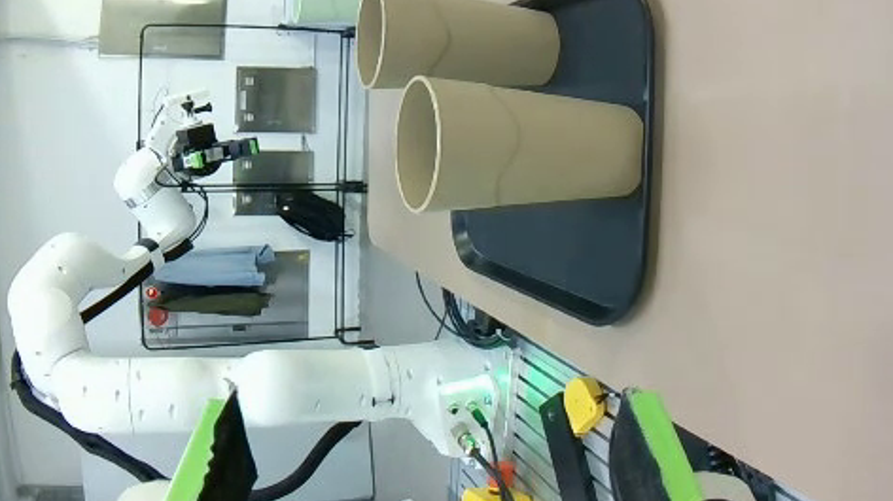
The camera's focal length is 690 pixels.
[INFO] nearer of the tan cup at (479,144) and the tray at (572,256): The tan cup.
[INFO] 3D dist the tray at (572,256) to the tan cup at (479,144): 7 inches.
[INFO] the tan cup at (479,144) width, estimated: 3 inches.
[INFO] the tan cup at (479,144) measured length: 7 inches.
